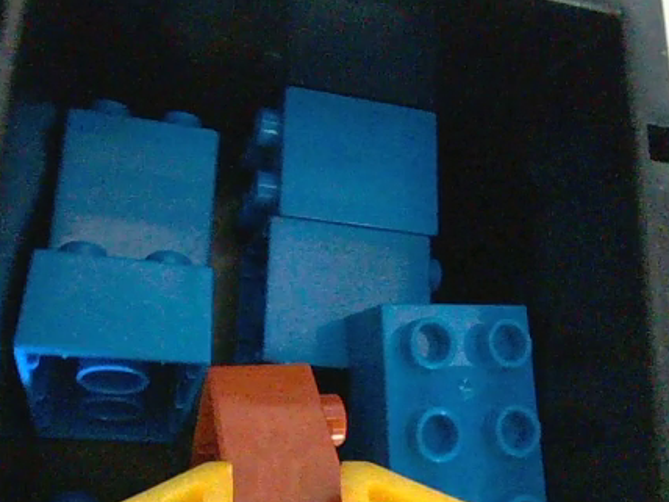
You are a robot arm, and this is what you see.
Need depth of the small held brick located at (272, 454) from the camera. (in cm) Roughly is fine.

9 centimetres

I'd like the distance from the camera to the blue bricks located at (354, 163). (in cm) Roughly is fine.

14 centimetres

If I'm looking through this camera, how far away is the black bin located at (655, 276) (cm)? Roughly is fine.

11 centimetres

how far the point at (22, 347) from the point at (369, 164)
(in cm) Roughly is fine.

8 centimetres

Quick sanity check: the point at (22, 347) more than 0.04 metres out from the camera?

yes

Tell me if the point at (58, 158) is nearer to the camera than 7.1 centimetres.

no

